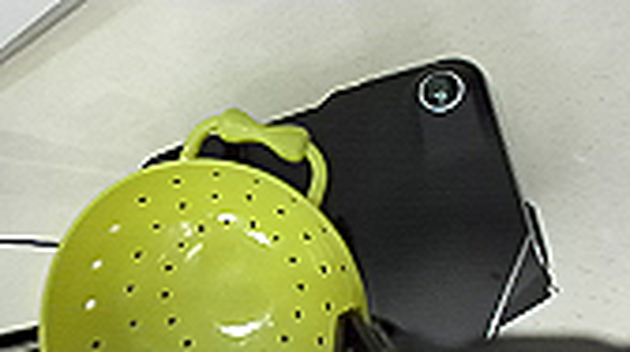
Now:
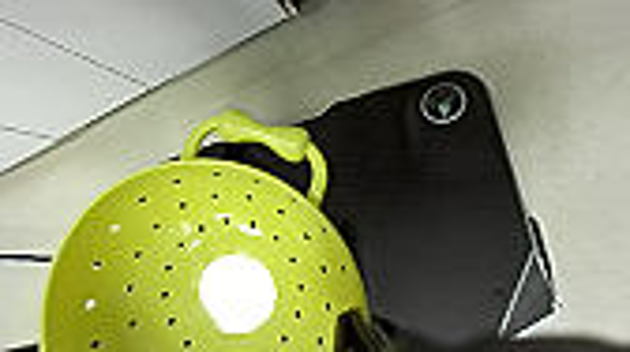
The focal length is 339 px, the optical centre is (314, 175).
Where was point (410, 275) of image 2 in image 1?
[408, 262]
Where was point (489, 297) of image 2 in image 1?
[486, 282]
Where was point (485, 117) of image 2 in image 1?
[481, 103]
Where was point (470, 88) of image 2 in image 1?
[466, 75]
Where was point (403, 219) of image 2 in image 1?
[401, 207]
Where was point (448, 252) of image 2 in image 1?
[445, 239]
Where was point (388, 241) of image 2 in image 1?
[386, 229]
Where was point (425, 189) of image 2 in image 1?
[423, 177]
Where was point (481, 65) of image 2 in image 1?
[478, 54]
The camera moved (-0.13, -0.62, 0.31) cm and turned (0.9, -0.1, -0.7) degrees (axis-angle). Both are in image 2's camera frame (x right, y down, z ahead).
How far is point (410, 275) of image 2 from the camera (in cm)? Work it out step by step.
Same point in image 1: (408, 262)
Lens distortion: small
Corrected for the turn = (408, 262) rotated by (-0.9, 0.1, 0.7) degrees = (408, 269)
Shift in y = 269 - 275 = -6 px, too small to triangulate
Depth by eye ≈ 40.0 cm
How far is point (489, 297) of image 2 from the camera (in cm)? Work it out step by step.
Same point in image 1: (486, 282)
Lens distortion: small
Corrected for the turn = (486, 282) rotated by (-0.9, 0.1, 0.7) degrees = (486, 290)
Shift in y = 290 - 297 = -7 px, too small to triangulate
Depth by eye ≈ 36.1 cm
